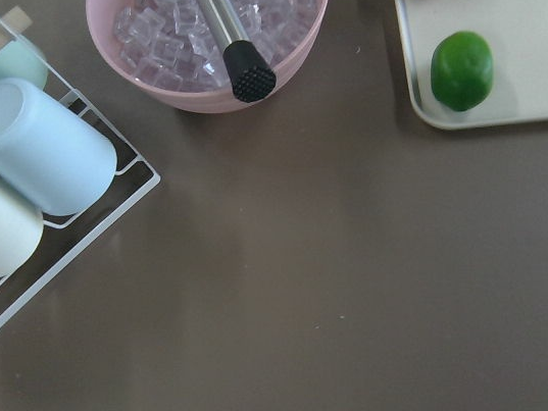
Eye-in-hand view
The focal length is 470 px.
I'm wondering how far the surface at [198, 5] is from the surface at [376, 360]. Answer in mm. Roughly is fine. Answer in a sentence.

Between the surface at [376, 360] and the surface at [198, 5], the distance is 315 millimeters.

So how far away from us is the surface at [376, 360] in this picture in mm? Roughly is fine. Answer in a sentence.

From the viewpoint of this photo, the surface at [376, 360] is 382 millimeters away.

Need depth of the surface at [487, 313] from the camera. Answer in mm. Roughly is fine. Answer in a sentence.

Looking through the camera, the surface at [487, 313] is about 384 millimeters away.

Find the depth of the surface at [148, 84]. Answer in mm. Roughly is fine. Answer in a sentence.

From the lens, the surface at [148, 84] is about 394 millimeters away.

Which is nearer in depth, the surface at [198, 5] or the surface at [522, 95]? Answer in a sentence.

Between the surface at [198, 5] and the surface at [522, 95], the one more in the foreground is the surface at [198, 5].

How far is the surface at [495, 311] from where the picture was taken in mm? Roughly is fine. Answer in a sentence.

From where the picture was taken, the surface at [495, 311] is about 384 millimeters away.

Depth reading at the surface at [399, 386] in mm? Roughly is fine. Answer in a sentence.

From the lens, the surface at [399, 386] is about 375 millimeters away.

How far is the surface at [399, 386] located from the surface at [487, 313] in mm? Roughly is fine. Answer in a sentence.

Going straight from the surface at [399, 386] to the surface at [487, 313] covers 91 millimeters.

